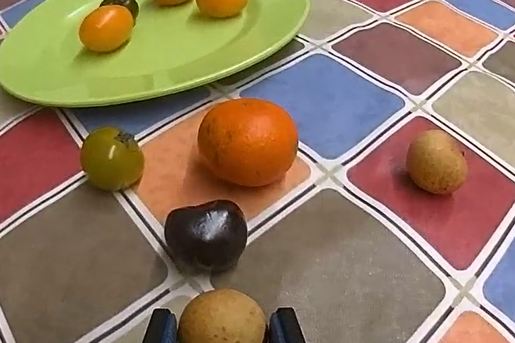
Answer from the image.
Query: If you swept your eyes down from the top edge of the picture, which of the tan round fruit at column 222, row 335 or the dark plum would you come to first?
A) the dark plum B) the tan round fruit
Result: A)
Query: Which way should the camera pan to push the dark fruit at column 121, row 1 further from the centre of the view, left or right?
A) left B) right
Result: B)
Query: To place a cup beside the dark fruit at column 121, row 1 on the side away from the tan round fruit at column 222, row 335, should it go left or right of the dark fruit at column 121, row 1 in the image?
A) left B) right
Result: A)
